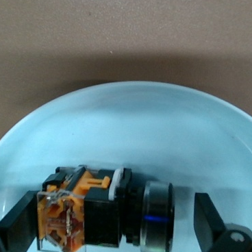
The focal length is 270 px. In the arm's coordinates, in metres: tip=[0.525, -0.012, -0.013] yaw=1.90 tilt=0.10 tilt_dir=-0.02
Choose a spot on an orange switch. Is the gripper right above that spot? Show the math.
Orange switch: pixel (78, 211)
Where the gripper would land: (120, 199)
Offset right in the picture ~ -0.016 m
Offset up in the picture ~ 0.015 m, ignoring height (the point only appears below the landing spot because of the viewpoint)
Picture right, in the arm's axes = (cos(yaw), sin(yaw)) = (cos(1.90), sin(1.90)) = (-0.323, 0.946)
Picture up, in the arm's axes = (-sin(yaw), cos(yaw)) = (-0.946, -0.323)
Move = offset right * picture right + offset up * picture up = -0.016 * (-0.323, 0.946) + 0.015 * (-0.946, -0.323) = (-0.009, -0.020) m
Goal = tip + move = (0.525, -0.012) + (-0.009, -0.020) = (0.516, -0.032) m
Length of the move = sqrt((-0.009)**2 + (-0.020)**2) = 0.022 m
Lined up (within 0.02 m)? 0.022 >= 0.02, so no
